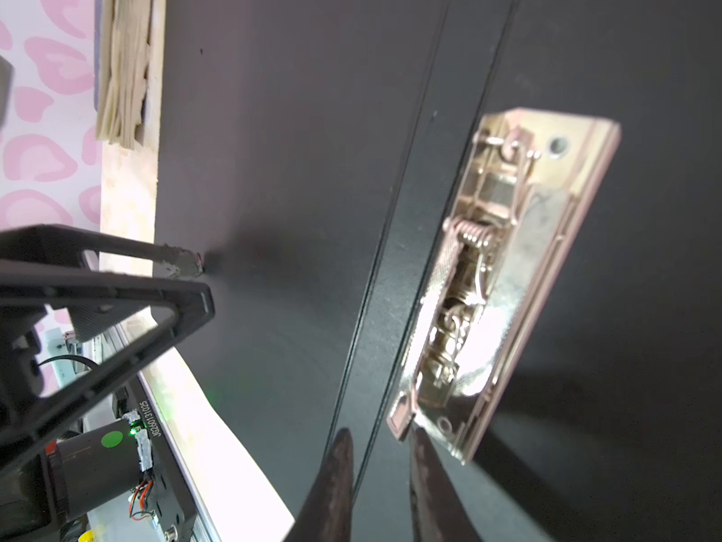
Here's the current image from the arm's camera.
Camera distance of the surface at (x=480, y=147)?
[A] 0.058m
[B] 0.041m
[C] 0.117m
[D] 0.082m
-> D
Depth estimate for the surface at (x=460, y=159), please.
[A] 0.086m
[B] 0.493m
[C] 0.154m
[D] 0.276m
-> A
Checking: how far is the surface at (x=290, y=427) from my camera right now?
[A] 0.155m
[B] 0.085m
-> A
Need depth of the surface at (x=529, y=368) from the camera.
[A] 0.148m
[B] 0.079m
-> B
How far away from the viewer does the surface at (x=369, y=271) sit?
[A] 0.054m
[B] 0.113m
-> B
The surface at (x=586, y=51) is less than 0.1m from camera, true?
[A] Yes
[B] No
-> A
